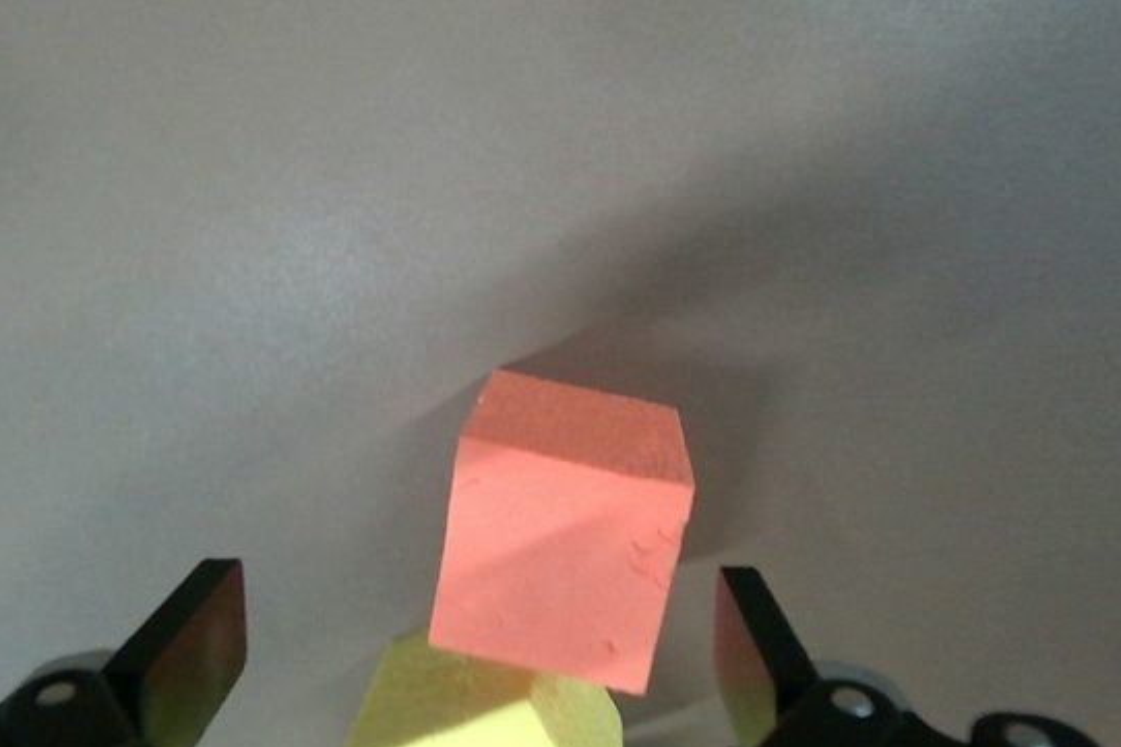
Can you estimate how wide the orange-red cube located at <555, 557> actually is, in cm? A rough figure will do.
6 cm
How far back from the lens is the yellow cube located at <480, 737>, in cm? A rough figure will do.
22 cm
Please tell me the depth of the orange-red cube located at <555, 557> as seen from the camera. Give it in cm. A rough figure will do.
20 cm
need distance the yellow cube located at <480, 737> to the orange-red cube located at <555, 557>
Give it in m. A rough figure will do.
0.06 m
